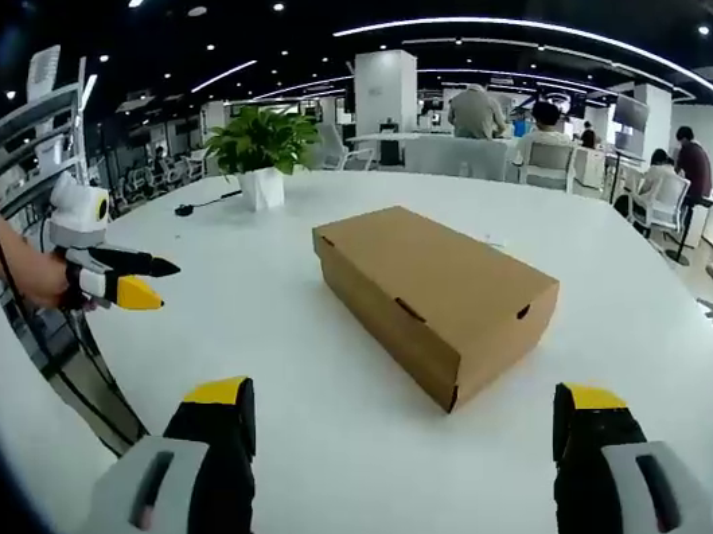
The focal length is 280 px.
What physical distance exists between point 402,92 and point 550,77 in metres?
3.526

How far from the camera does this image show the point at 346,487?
0.592ft

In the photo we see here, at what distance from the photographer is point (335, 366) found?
0.301 metres

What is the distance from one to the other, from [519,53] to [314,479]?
21.825ft

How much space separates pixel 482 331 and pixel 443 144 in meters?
1.323

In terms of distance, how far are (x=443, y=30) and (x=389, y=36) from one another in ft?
3.173

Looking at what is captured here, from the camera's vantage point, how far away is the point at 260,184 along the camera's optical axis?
32.61 inches

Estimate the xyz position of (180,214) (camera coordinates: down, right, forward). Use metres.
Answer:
(-0.195, -0.694, 0.947)

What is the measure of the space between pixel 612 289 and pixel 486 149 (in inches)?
41.38

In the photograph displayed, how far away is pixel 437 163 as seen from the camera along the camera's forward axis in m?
1.332

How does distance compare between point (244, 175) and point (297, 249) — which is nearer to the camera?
point (297, 249)

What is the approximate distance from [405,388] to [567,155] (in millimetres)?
2395

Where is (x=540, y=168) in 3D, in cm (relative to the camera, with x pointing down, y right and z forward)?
(-82.3, 150.3, 190.3)

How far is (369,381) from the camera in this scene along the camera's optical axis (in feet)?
0.915

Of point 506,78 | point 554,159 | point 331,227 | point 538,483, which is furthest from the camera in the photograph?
point 506,78

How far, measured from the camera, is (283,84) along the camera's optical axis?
5557mm

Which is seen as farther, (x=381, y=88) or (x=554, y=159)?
(x=381, y=88)

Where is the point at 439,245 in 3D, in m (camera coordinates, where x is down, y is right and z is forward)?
(-0.025, 0.098, 0.327)

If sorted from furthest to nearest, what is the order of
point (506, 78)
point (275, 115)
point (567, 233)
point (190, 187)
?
point (506, 78) → point (190, 187) → point (275, 115) → point (567, 233)

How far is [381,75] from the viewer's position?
4744mm

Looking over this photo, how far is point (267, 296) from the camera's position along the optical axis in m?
0.432

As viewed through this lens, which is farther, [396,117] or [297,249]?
[396,117]

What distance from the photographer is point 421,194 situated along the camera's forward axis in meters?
0.854
